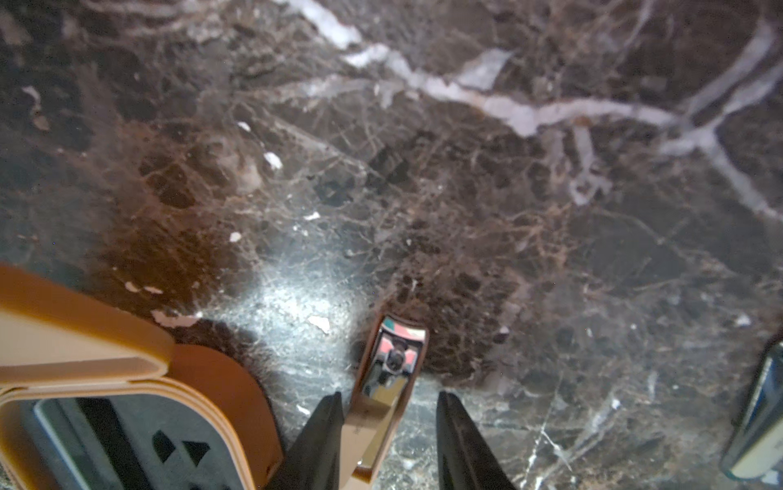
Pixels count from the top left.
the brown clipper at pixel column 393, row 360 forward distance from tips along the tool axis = 1 cm
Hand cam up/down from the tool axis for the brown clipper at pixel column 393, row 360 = Up
